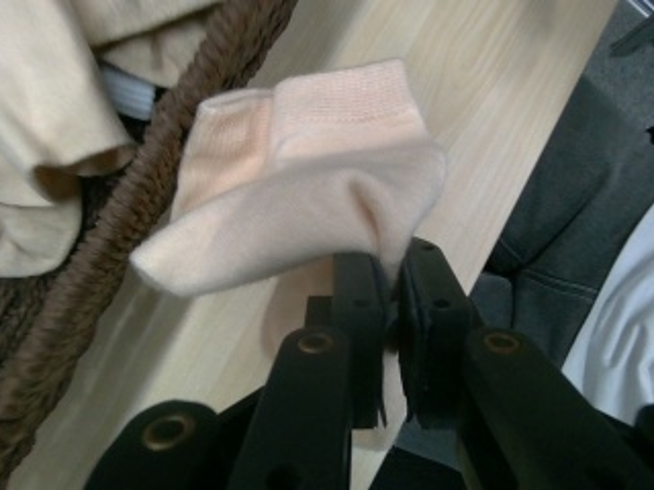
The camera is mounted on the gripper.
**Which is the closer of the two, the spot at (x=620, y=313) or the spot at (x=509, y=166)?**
I'd say the spot at (x=509, y=166).

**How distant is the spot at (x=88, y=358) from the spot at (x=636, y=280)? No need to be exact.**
Approximately 39 centimeters.

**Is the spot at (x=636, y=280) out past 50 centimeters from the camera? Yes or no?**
no

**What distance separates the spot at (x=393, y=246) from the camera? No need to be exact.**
The depth is 11 centimeters.

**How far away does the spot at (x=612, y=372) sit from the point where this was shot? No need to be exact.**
Roughly 33 centimeters from the viewpoint.

